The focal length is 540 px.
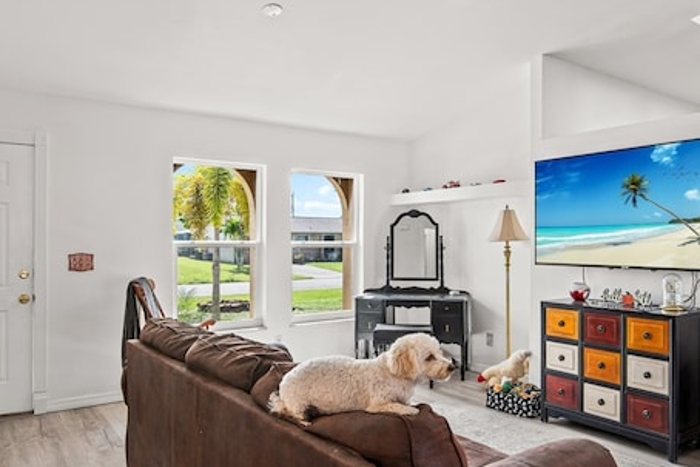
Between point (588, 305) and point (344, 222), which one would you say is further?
point (344, 222)

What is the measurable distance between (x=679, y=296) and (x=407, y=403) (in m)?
2.69

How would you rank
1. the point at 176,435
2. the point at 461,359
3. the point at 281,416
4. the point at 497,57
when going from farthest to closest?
1. the point at 461,359
2. the point at 497,57
3. the point at 176,435
4. the point at 281,416

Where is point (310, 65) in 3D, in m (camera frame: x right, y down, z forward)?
(-0.30, -1.26, 4.09)

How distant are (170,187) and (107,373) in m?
1.58

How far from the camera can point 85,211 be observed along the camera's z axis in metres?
4.12

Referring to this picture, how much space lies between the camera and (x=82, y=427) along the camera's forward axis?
11.9 ft

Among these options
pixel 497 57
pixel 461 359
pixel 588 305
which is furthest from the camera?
pixel 461 359

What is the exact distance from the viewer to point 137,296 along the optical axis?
396 cm

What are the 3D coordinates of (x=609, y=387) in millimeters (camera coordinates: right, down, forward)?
(1647, 980, 3441)

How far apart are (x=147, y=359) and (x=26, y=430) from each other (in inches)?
69.6

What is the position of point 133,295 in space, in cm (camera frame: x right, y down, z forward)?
(-161, 46, 398)

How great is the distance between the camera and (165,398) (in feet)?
7.35

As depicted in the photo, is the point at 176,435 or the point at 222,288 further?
the point at 222,288

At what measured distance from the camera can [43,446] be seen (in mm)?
3296

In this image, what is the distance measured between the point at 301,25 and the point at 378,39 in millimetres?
594

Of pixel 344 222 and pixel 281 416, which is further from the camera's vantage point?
pixel 344 222

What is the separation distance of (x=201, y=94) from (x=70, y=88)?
935mm

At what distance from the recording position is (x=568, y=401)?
3681mm

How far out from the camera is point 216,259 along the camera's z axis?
4916mm

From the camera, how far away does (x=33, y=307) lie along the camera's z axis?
12.8ft

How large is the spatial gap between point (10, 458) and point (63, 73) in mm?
2508

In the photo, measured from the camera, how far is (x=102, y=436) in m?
3.47
